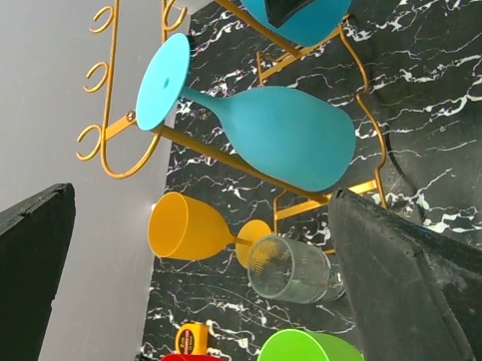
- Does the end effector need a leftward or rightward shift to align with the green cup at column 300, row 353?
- right
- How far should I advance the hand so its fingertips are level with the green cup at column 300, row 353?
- 0.021m
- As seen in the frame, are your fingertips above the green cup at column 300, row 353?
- yes
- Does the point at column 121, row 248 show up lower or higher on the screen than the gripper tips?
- lower
